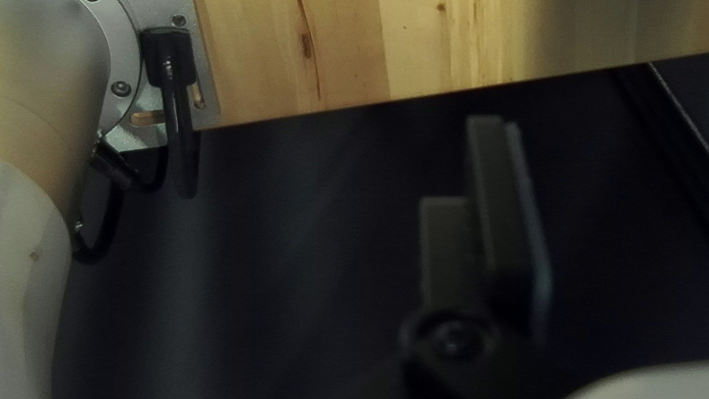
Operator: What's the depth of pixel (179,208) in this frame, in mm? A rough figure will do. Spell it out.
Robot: Seven hundred fifty-eight millimetres.
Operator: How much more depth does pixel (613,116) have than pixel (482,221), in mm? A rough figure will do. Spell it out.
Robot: Six hundred ninety-one millimetres.
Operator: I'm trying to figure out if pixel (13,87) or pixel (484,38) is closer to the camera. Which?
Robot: Pixel (13,87).
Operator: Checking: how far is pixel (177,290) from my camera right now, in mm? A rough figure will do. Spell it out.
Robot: Seven hundred millimetres.
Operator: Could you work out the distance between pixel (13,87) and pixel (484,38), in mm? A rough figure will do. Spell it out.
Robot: Two hundred forty-six millimetres.
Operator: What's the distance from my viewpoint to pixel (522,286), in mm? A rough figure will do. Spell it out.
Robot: One hundred eight millimetres.
